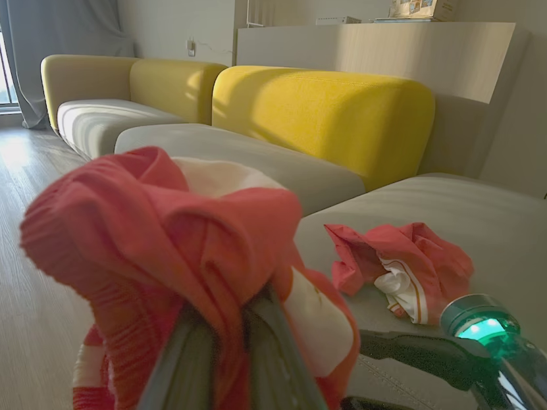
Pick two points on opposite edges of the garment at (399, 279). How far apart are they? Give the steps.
True size ≈ 12.7 cm
Edge pixels: (398, 228), (400, 317)
Apparent size = √((400 - 398)² + (317 - 228)²) = 89 px
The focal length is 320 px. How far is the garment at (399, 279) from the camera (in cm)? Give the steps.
Depth = focal length × true size / apparent size = 320 × 12.7 / 89 = 45.7 cm
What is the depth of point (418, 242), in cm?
47.4
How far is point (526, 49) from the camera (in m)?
1.14
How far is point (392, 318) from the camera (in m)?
0.46
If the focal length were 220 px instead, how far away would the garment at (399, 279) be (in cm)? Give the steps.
Depth = focal length × true size / apparent size = 220 × 12.7 / 89 = 31.4 cm
